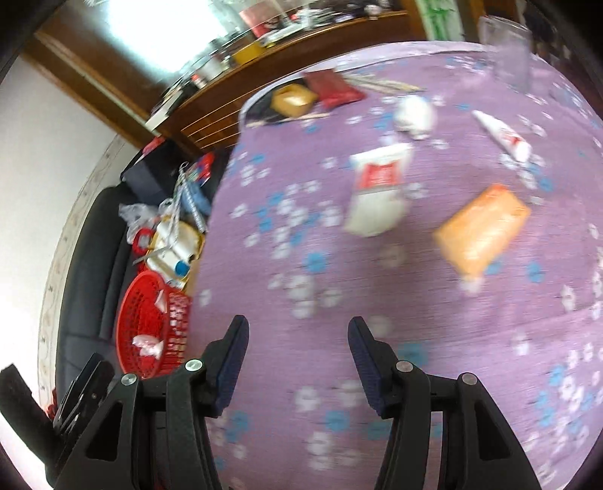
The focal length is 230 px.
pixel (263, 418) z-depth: 20.4 cm
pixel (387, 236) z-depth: 22.1 cm
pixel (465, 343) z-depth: 15.0 cm
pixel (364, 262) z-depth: 22.3 cm
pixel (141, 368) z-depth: 33.1 cm
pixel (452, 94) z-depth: 24.2 cm
